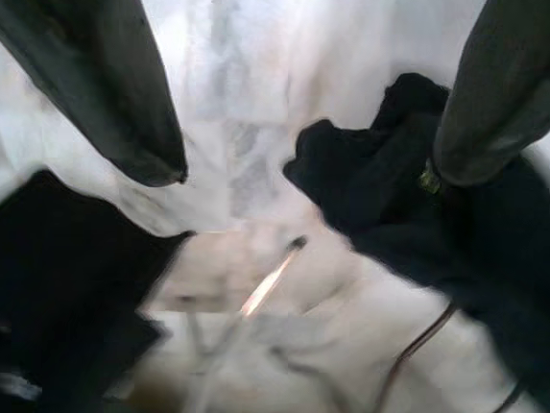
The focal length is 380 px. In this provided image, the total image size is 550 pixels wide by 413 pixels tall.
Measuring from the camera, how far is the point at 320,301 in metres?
1.009

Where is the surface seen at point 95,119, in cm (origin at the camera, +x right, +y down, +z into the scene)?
(-3.1, -1.5, 6.7)

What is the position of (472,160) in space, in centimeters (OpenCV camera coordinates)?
(4.6, -1.1, 8.6)

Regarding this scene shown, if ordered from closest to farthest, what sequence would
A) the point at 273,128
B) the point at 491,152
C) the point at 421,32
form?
the point at 491,152
the point at 421,32
the point at 273,128

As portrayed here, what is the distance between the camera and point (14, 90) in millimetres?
879

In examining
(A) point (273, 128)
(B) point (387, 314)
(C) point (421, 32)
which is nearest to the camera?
(C) point (421, 32)

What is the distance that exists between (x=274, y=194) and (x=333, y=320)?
41.0cm

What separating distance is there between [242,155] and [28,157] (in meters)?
0.562

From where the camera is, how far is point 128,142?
73 mm

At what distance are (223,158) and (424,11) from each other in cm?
49.2

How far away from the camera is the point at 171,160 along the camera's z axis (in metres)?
0.088

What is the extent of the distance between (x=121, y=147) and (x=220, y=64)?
740 millimetres

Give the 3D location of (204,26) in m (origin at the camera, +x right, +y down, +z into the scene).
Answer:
(-0.135, -0.345, 0.728)

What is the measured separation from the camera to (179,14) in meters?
0.726

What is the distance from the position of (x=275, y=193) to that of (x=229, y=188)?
0.108 m

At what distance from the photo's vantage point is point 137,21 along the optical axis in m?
0.069

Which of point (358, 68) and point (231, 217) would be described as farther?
point (231, 217)

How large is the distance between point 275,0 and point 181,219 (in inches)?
21.53

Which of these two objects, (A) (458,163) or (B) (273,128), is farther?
(B) (273,128)

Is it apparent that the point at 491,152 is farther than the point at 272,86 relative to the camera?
No

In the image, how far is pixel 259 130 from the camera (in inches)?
31.92

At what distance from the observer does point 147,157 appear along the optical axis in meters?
0.080

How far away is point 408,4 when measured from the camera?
642mm
